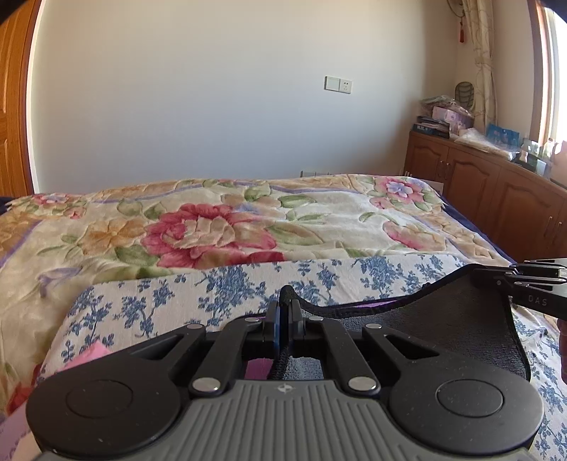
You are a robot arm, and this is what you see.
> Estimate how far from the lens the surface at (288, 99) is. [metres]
1.336 metres
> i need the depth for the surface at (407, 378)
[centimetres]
5.9 centimetres
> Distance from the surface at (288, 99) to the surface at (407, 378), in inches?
60.7 inches
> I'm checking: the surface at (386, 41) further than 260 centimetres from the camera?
no
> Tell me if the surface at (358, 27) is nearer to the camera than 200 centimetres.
yes
